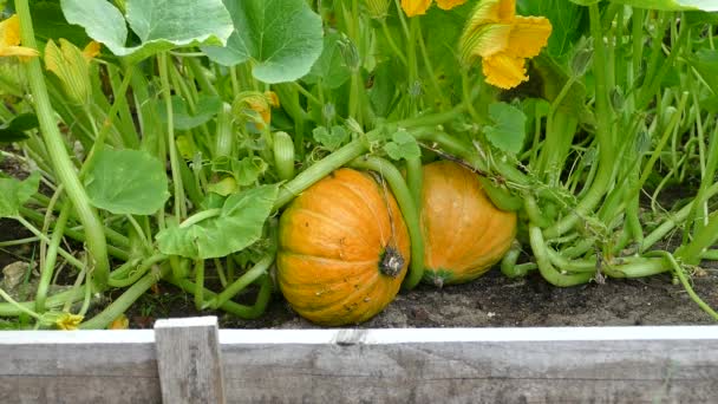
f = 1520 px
the thick green stem near (171, 137) range from camera	7.9 ft.
the yellow flower bud near (70, 69) distance to camera	7.6 ft.
depth at the green leaf near (222, 227)	7.8 ft.
camera-to-large orange pumpkin near (341, 249) distance	8.3 ft.
pixel (454, 160) camera distance	8.6 ft.
estimated depth of pixel (578, 301)	8.7 ft.
